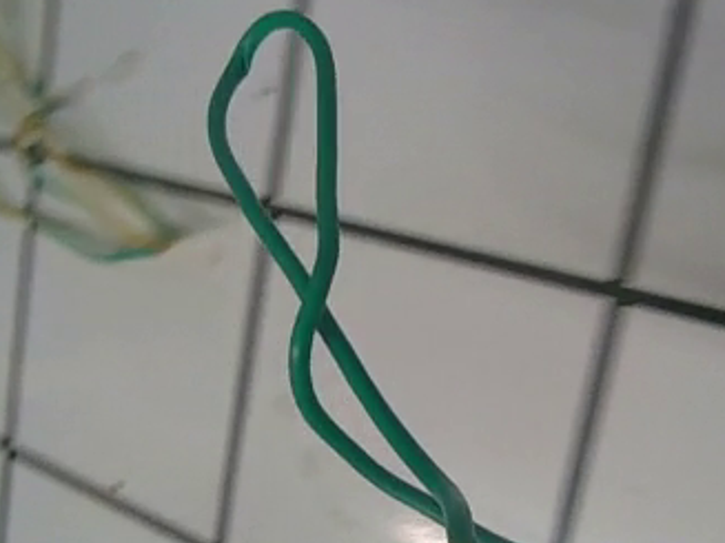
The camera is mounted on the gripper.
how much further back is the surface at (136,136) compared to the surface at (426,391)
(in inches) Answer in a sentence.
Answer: The additional distance from the camera to the surface at (136,136), beyond the surface at (426,391), is 2.4 inches.
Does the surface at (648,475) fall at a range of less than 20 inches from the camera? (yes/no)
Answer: yes
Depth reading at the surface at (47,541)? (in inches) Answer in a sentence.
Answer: The estimated depth of the surface at (47,541) from the camera is 11.7 inches.
